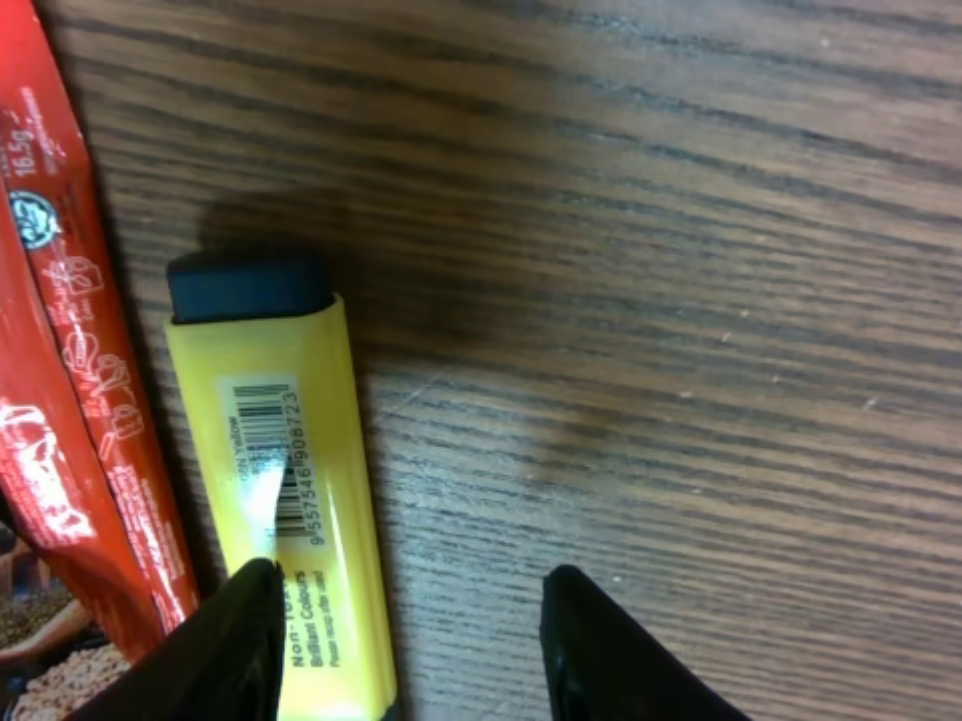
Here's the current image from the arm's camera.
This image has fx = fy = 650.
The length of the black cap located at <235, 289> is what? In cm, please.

2.2 centimetres

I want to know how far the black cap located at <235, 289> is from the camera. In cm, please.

9.0 centimetres

